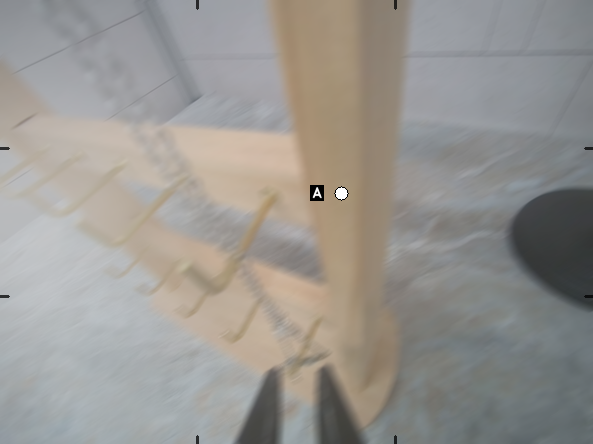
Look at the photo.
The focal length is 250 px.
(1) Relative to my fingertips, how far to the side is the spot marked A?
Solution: right: 8 mm
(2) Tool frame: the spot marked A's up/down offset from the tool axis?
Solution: up: 73 mm
